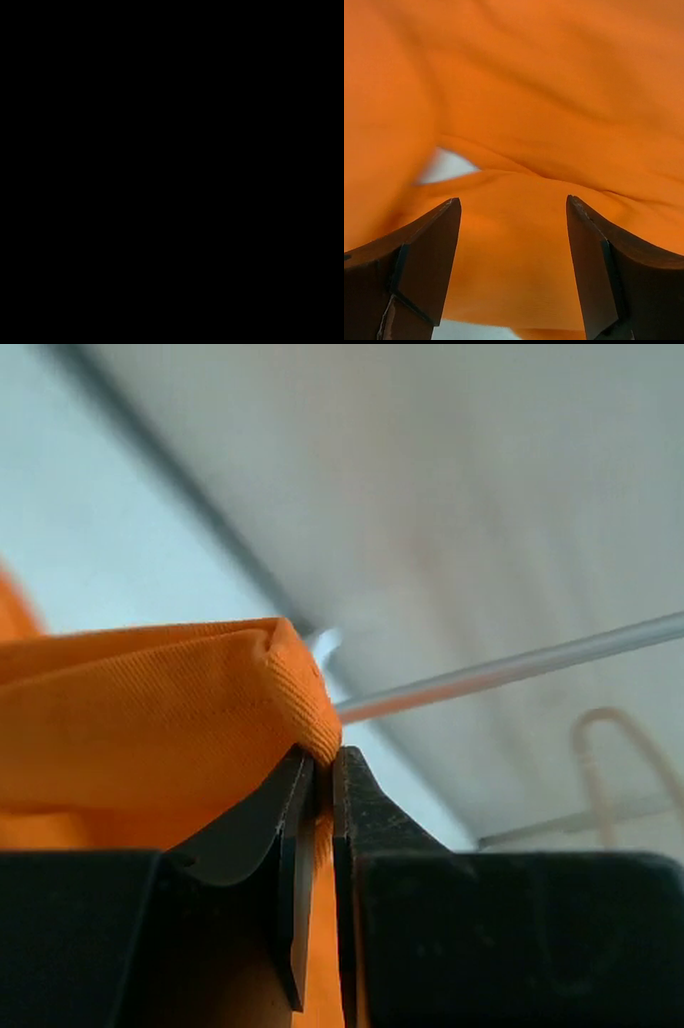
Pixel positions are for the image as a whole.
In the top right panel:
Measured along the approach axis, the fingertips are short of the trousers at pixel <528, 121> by 0.118 meters.
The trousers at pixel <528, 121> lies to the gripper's right.
